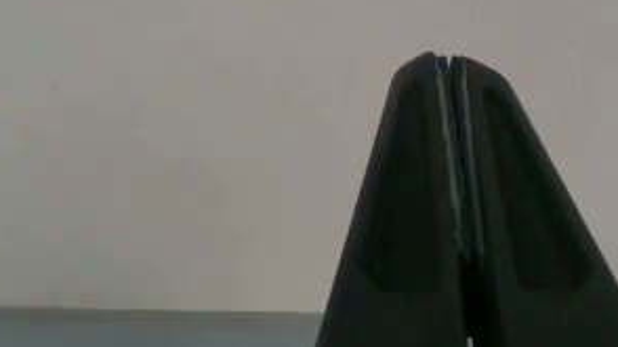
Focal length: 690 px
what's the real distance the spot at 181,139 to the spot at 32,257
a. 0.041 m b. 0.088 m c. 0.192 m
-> b. 0.088 m
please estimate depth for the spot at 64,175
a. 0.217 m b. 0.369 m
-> b. 0.369 m
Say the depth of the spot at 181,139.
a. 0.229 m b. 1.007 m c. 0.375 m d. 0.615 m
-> c. 0.375 m
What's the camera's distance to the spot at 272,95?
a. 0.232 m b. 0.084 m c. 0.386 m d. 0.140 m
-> c. 0.386 m
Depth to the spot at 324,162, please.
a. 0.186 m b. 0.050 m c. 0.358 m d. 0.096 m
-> c. 0.358 m
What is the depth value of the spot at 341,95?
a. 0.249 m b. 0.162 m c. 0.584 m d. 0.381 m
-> d. 0.381 m
